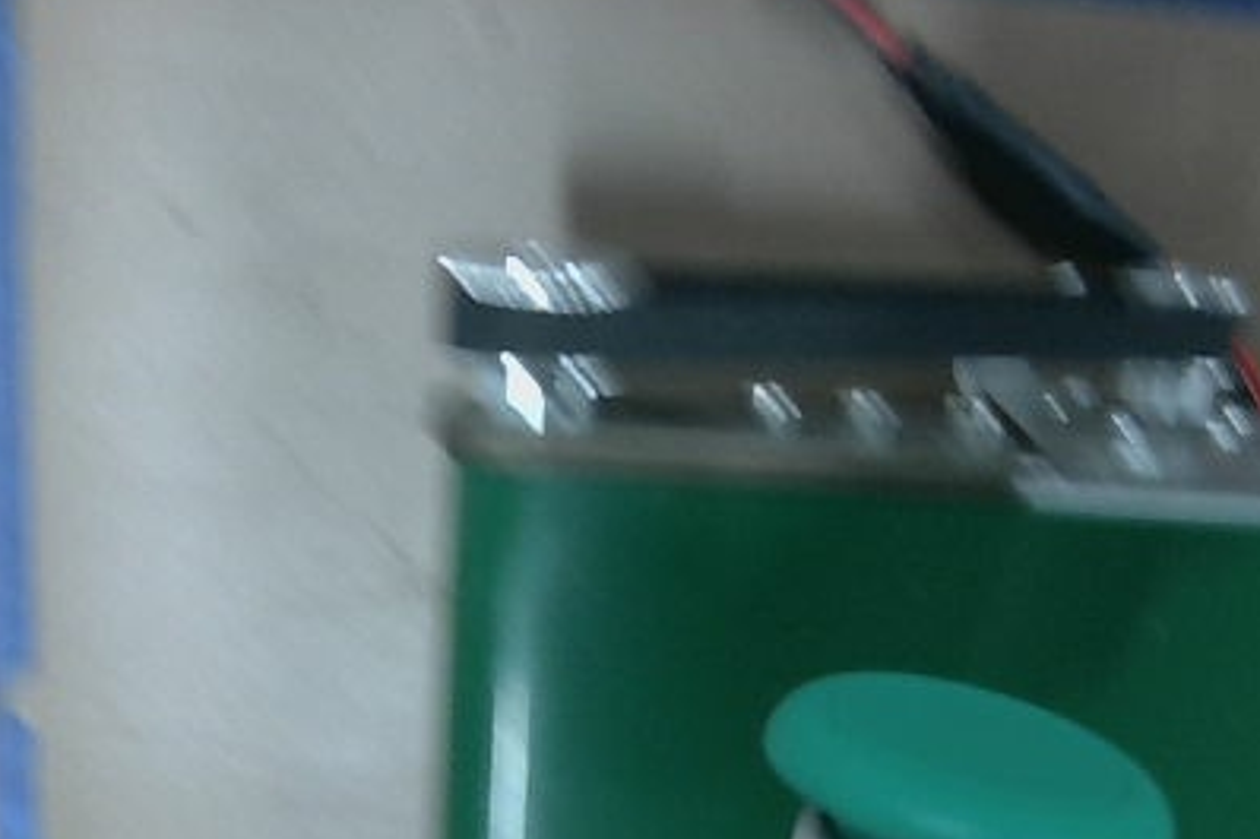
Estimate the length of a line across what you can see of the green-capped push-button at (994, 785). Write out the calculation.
Physical size ≈ 4.1 cm
Edges: (766, 729), (1172, 830)
Apparent size = sqrt((1172 - 766)^2 + (830 - 729)^2) = 418 px
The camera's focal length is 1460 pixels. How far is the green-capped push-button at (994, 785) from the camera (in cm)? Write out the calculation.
Depth = focal length * physical size / apparent size = 1460 * 4.1 / 418 = 14.3 cm
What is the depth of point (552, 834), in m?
0.220
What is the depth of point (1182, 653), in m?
0.211
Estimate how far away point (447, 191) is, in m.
0.260
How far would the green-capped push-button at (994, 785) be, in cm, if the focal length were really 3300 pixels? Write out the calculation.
Depth = focal length * physical size / apparent size = 3300 * 4.1 / 418 = 32.4 cm
